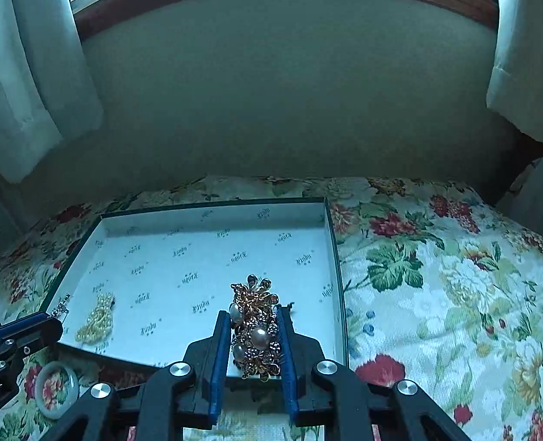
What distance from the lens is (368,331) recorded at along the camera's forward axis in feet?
0.70

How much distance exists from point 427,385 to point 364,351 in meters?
0.07

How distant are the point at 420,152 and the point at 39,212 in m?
0.92

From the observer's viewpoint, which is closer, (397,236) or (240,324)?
(240,324)

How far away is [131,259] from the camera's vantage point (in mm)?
312

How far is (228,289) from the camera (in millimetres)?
264

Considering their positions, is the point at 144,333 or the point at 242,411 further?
the point at 144,333

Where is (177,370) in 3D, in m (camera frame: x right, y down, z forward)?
(-0.028, 0.045, 0.067)

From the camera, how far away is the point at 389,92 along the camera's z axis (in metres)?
0.41

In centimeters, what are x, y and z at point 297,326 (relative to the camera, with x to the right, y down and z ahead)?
(2.4, 9.5, 22.3)

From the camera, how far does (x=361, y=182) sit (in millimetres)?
438

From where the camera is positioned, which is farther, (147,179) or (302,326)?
(147,179)

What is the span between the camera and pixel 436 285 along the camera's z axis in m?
0.24

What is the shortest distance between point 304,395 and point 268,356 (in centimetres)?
5.5

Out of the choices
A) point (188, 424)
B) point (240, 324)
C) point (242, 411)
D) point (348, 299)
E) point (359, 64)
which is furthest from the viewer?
point (359, 64)

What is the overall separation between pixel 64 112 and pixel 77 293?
1.035 ft

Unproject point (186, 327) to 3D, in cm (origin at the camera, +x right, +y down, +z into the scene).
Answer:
(-8.1, 10.2, 23.0)

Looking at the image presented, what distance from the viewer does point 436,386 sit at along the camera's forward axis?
0.16 meters

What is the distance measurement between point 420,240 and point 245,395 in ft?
0.88

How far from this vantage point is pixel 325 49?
1.218 feet

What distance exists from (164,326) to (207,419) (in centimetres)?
20.6

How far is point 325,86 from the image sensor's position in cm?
41.0

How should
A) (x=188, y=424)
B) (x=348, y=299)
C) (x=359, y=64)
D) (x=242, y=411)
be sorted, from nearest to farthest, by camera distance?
(x=188, y=424) < (x=242, y=411) < (x=348, y=299) < (x=359, y=64)
